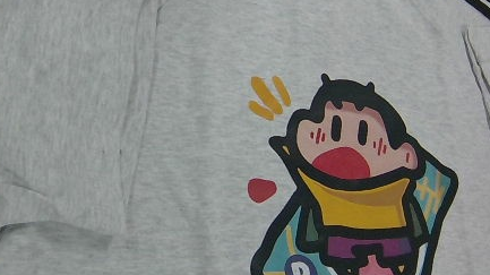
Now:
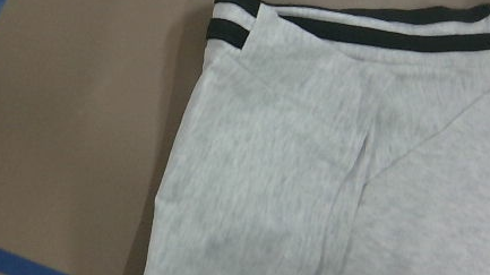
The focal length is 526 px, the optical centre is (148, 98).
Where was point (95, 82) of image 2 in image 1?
out of view
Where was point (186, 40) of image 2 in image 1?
out of view
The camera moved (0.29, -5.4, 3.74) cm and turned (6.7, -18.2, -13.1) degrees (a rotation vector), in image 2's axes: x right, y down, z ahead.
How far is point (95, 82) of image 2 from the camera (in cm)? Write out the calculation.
Same point in image 1: out of view, so can't triangulate
Estimated depth ≈ 29.0 cm
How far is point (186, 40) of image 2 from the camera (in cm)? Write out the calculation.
Same point in image 1: out of view, so can't triangulate
Estimated depth ≈ 30.9 cm
